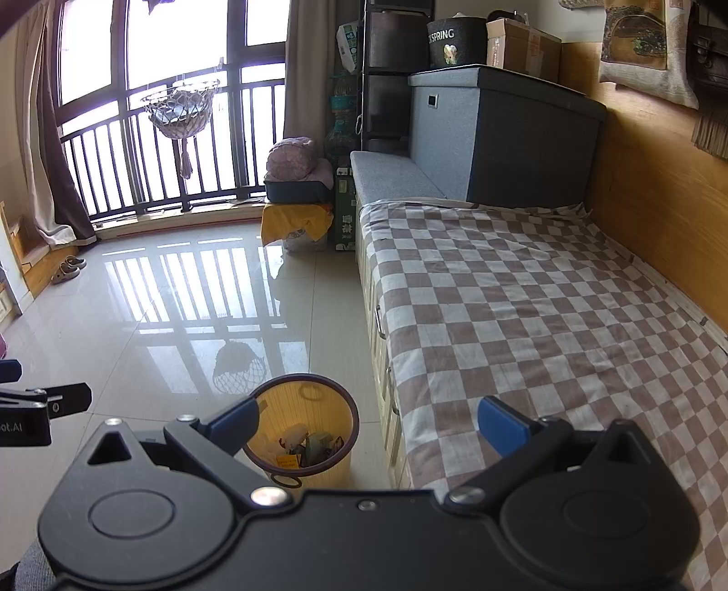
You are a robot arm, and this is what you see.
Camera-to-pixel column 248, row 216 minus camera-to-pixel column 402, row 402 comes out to 5.7 feet.
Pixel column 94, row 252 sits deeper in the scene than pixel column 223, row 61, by 1.1 feet.
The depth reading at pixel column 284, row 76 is 5.2 feet.
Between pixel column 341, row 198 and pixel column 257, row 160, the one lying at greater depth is pixel column 257, row 160.
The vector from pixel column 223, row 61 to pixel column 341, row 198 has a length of 4.1 feet.
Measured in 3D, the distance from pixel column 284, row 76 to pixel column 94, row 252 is 5.8 feet.
